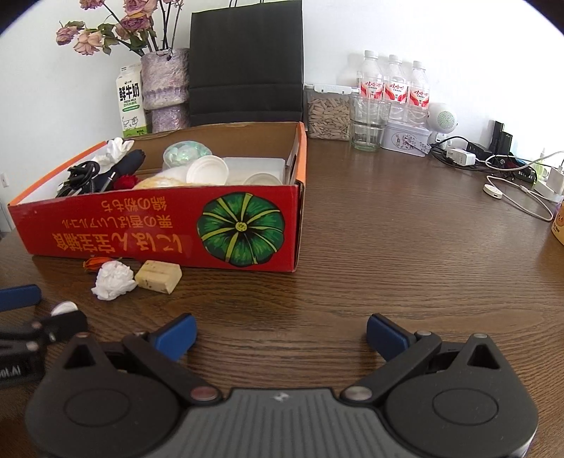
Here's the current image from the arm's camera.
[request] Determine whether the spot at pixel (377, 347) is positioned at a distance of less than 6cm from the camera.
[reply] no
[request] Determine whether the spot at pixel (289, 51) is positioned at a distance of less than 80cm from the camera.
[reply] yes
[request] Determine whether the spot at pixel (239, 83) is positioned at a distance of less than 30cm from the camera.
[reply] no
